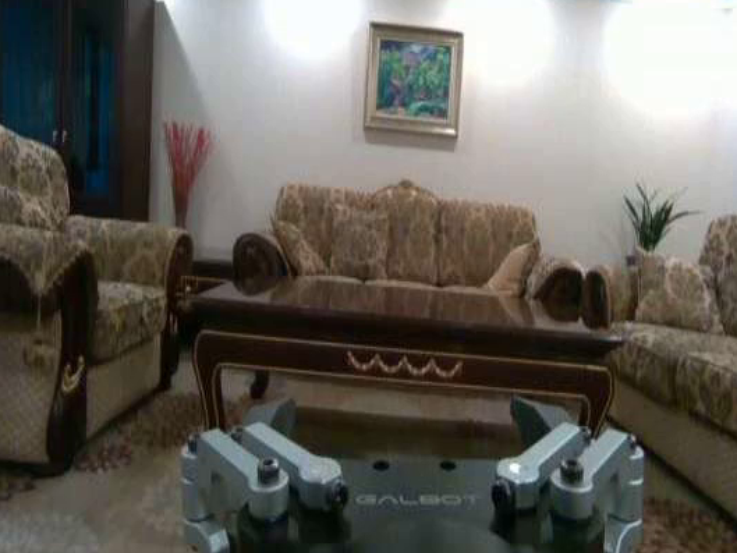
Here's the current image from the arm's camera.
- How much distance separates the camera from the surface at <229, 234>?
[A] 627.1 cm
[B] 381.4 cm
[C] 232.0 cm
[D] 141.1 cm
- [B]
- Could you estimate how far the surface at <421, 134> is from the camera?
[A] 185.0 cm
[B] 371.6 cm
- [B]
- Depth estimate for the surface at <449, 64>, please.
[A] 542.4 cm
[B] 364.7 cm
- [B]
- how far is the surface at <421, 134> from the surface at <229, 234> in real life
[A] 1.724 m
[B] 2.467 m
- [A]
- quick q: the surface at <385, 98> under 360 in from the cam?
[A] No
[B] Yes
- [B]
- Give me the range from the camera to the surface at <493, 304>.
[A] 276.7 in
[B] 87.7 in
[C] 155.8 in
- [B]
